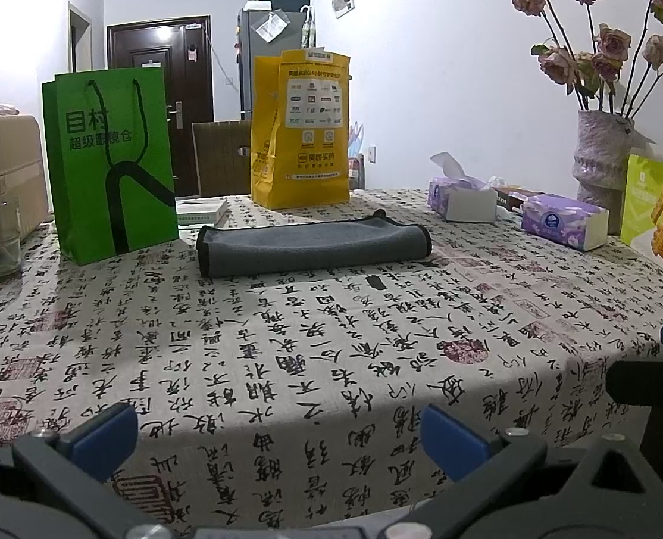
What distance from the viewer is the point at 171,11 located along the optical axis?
413.7 centimetres

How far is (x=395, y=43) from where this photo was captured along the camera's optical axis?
184.9 centimetres

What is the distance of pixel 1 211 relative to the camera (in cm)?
48.9

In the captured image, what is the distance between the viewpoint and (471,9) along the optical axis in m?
1.260

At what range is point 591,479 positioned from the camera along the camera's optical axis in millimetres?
66

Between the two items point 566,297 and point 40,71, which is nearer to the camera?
point 566,297

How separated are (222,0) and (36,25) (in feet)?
8.422

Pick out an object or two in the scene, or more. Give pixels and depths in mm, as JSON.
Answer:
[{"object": "grey towel", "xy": [313, 248], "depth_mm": 528}, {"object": "flower vase", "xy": [599, 156], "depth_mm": 735}, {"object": "calligraphy-print cloth", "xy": [283, 353], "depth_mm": 350}, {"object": "yellow bag", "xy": [301, 138], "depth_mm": 805}, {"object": "green bag", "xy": [110, 162], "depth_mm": 546}]

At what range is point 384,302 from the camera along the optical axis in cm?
44.9

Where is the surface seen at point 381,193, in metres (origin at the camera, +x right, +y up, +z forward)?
(0.122, 0.183, 1.056)

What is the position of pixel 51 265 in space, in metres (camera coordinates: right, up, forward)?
(-0.394, 0.011, 0.540)

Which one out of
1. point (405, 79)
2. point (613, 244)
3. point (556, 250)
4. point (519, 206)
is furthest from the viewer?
point (405, 79)

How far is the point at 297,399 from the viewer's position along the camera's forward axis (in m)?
0.292

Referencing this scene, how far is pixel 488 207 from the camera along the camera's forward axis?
777 mm

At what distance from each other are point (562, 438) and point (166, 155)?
619mm

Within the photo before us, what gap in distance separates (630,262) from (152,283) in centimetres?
71.6

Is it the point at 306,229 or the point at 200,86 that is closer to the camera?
the point at 306,229

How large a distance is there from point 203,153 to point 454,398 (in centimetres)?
138.4
